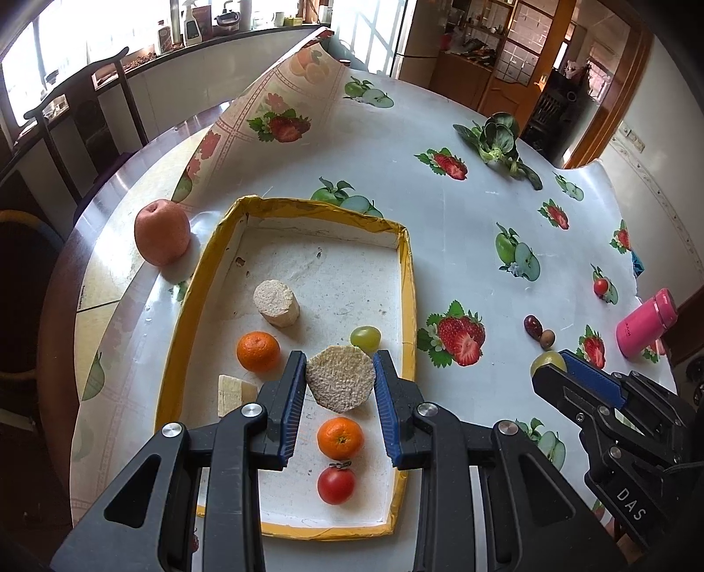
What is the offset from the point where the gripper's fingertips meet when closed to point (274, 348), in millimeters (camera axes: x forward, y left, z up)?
(81, 51, -13)

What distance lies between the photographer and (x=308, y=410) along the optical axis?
0.212 metres

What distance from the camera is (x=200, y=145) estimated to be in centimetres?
28.1

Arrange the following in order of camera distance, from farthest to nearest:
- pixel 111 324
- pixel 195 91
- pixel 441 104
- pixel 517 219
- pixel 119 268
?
1. pixel 195 91
2. pixel 441 104
3. pixel 517 219
4. pixel 119 268
5. pixel 111 324

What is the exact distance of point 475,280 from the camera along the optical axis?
0.300 m

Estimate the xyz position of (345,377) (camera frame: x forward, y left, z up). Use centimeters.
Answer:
(11.2, -0.3, -3.8)

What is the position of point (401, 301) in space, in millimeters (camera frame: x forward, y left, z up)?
(271, -64, -12)

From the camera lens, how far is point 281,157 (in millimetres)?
335

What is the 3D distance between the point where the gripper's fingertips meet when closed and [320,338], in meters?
0.118

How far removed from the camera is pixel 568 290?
31.0 centimetres

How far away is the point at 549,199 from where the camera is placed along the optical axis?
1.299 feet

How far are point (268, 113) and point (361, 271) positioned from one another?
0.922 ft

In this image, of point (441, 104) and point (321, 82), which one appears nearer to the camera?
point (321, 82)

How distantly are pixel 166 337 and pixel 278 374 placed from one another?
0.403 feet

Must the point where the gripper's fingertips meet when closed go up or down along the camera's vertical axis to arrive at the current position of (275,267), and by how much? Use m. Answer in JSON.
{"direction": "up", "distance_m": 0.057}

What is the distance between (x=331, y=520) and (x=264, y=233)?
0.963ft

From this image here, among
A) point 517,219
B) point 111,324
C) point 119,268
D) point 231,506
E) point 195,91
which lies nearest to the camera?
point 231,506

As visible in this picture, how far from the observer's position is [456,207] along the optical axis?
0.334m

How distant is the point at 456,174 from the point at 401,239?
18.7 cm

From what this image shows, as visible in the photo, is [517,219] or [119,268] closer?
[119,268]

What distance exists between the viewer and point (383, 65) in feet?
3.724

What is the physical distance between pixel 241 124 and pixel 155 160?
26.0 cm

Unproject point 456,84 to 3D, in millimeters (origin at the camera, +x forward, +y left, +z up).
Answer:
(1445, -874, 1519)

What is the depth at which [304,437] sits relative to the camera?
7.88 inches

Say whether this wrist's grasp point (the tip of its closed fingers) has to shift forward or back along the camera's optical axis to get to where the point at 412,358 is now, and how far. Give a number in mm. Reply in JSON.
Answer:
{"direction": "forward", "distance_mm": 78}

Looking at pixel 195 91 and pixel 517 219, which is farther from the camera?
pixel 195 91
